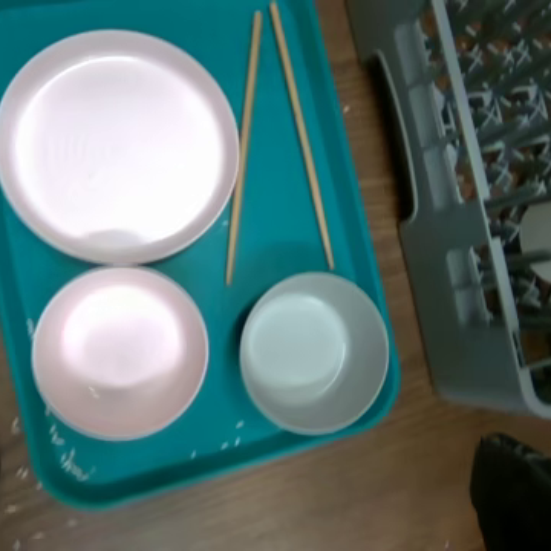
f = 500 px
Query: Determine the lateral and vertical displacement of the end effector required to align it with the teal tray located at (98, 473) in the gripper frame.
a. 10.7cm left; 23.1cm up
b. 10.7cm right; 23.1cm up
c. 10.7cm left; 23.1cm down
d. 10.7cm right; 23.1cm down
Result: c
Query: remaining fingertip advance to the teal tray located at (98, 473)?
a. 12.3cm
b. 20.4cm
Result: b
